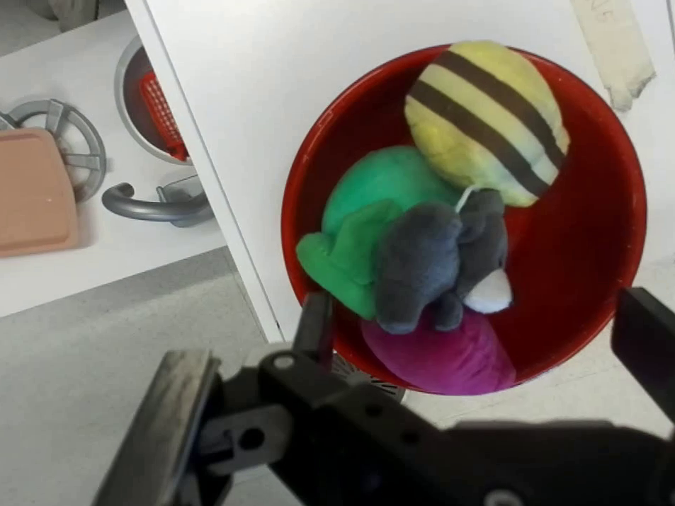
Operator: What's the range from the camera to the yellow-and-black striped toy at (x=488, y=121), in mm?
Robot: roughly 172 millimetres
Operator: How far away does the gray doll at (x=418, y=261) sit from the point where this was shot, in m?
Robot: roughly 0.189 metres
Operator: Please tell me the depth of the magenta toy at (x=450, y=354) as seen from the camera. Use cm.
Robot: roughly 21.7 centimetres
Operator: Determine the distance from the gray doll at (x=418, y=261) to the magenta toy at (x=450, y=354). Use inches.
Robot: roughly 2.0 inches
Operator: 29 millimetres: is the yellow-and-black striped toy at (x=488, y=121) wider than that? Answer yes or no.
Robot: yes
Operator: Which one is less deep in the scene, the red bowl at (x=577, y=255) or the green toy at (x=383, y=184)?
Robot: the green toy
